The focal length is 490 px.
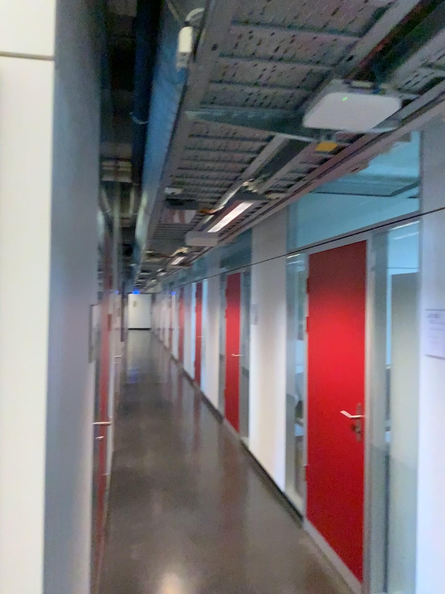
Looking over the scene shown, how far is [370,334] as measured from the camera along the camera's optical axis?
2816 millimetres

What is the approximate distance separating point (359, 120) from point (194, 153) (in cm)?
77

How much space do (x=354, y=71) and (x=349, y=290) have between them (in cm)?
179

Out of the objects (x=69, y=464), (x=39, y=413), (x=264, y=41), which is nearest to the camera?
(x=39, y=413)

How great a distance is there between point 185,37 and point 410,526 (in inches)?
94.6

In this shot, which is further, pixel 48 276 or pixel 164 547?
pixel 164 547

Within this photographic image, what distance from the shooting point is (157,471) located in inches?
194

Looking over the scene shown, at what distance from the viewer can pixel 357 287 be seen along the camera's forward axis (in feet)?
9.73

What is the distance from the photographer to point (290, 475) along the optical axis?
13.4ft

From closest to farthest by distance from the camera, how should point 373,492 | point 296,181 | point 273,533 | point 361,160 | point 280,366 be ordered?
point 361,160
point 296,181
point 373,492
point 273,533
point 280,366

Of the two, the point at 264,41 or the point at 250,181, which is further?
the point at 250,181

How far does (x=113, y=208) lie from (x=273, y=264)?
1.55m

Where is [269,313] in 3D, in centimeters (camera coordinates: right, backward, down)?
(45, -472, 22)

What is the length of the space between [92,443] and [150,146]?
1.74 metres

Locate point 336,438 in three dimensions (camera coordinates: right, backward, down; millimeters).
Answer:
(743, -3195, 959)

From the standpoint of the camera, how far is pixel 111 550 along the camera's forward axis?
3.37 meters

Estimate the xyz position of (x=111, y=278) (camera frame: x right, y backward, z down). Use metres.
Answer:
(-0.84, -3.76, -0.09)

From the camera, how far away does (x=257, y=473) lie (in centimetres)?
500

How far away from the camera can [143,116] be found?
111 inches

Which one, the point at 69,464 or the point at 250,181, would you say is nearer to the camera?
the point at 69,464

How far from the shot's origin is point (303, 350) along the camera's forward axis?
3.85 m

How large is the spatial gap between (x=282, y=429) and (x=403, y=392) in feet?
6.05

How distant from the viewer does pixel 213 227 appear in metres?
3.57
